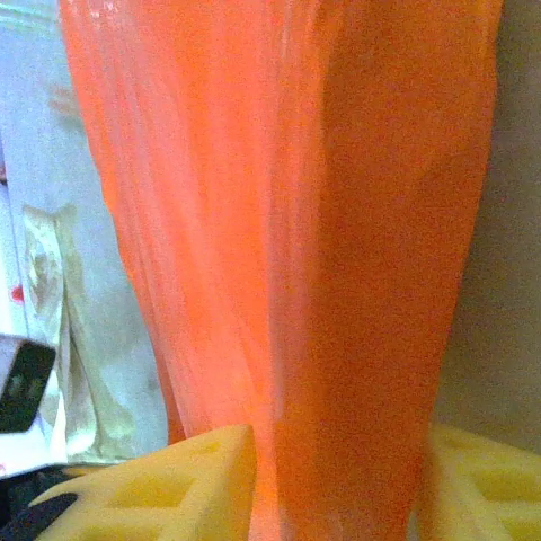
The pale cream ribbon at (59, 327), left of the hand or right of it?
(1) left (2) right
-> (1) left
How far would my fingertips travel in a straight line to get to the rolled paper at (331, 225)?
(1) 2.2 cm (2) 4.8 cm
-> (2) 4.8 cm
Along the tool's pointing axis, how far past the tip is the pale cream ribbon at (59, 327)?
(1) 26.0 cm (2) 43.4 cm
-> (1) 26.0 cm
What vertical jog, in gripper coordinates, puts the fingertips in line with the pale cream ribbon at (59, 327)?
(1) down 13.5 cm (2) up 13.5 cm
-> (1) down 13.5 cm
